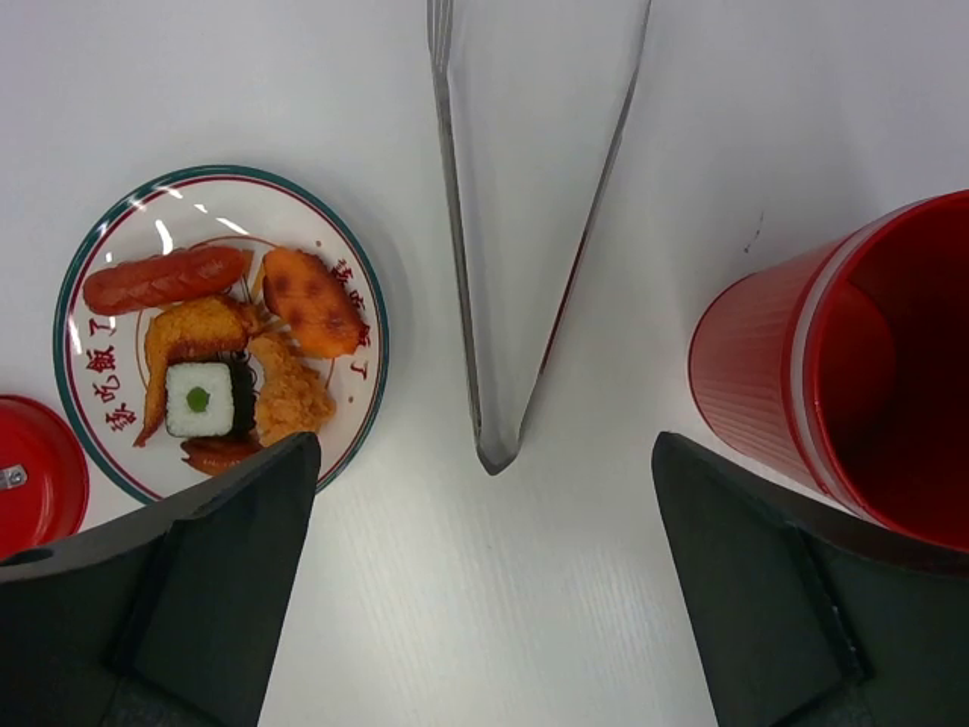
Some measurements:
in camera coordinates (x right, y down, z forward), what is the position of the food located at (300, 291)? use centimeters.
Answer: -10.2, -4.2, 31.9
